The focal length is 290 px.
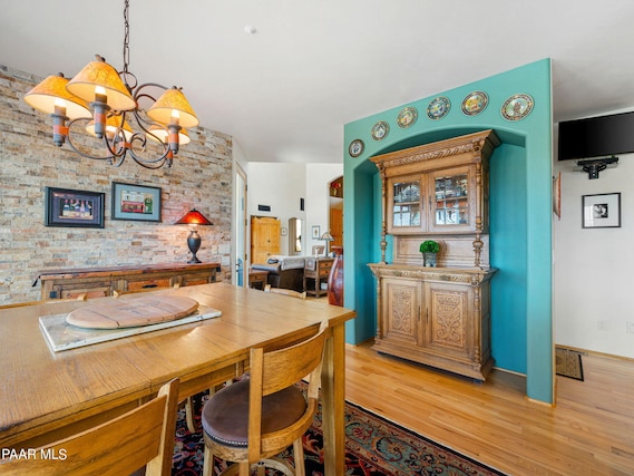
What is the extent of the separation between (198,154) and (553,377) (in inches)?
168

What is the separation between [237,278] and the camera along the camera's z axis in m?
4.51

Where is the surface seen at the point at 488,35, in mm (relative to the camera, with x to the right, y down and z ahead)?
(1200, -1419, 2038)

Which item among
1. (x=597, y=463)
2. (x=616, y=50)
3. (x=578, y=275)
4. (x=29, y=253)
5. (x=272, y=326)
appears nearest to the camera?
(x=272, y=326)

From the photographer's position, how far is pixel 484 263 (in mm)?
2929

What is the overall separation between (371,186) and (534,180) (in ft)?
5.97

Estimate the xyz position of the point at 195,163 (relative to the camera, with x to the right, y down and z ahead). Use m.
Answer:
(-1.59, -0.98, 3.76)

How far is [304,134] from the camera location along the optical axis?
4.03 meters

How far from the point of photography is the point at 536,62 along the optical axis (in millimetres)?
2307

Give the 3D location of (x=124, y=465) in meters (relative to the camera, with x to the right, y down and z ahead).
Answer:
(-0.41, 0.48, 0.61)

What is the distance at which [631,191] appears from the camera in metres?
3.06

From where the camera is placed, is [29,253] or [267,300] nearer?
[267,300]

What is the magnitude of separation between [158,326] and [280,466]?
83 centimetres

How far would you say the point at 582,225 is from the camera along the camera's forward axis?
3305mm

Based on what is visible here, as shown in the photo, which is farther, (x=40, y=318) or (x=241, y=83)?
(x=241, y=83)

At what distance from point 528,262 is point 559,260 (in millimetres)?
1617

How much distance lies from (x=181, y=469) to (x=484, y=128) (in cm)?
334

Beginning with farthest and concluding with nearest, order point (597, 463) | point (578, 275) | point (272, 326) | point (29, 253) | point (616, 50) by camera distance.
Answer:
point (578, 275) → point (29, 253) → point (616, 50) → point (597, 463) → point (272, 326)

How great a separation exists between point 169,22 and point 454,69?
2.21 meters

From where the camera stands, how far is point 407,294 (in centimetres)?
294

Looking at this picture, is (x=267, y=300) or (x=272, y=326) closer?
(x=272, y=326)

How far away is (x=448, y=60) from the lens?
2.33 meters

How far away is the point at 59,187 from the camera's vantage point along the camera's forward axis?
2.76 metres
